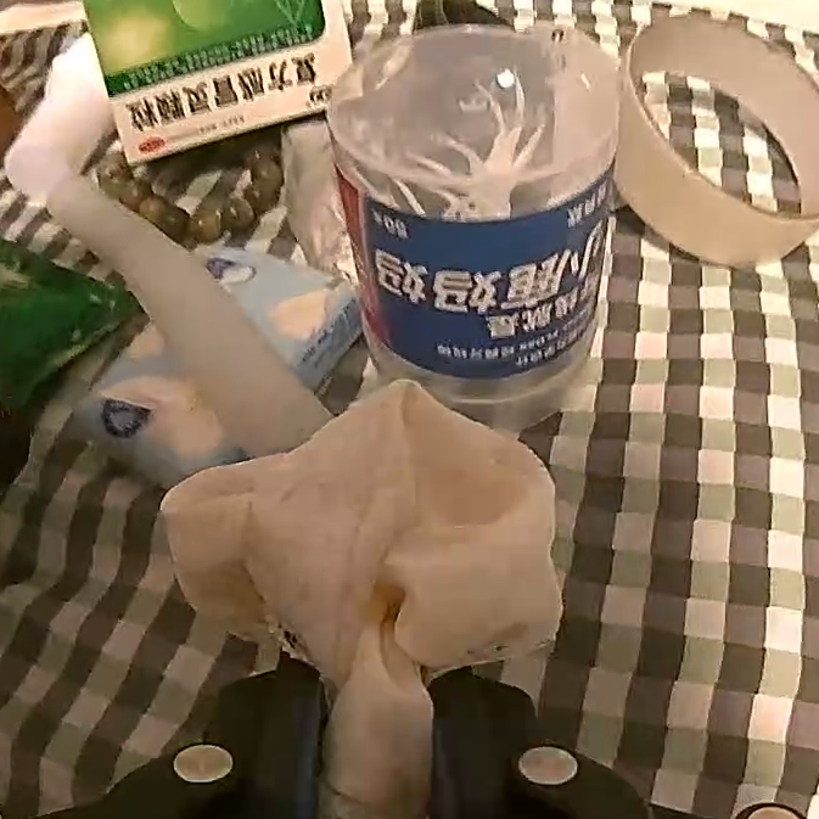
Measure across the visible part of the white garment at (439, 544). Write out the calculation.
True span ≈ 4.4 cm
Endpoints: (297, 652), (543, 467)
Apparent span = √((543 − 297)² + (652 − 467)²) = 308 px
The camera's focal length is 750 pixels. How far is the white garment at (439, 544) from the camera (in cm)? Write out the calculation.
Distance from the camera = focal length × true span / apparent span = 750 × 4.4 / 308 = 10.7 cm
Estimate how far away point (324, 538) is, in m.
0.101
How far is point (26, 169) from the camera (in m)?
0.277
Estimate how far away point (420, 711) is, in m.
0.095
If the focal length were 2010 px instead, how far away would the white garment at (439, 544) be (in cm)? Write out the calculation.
Distance from the camera = focal length × true span / apparent span = 2010 × 4.4 / 308 = 28.7 cm
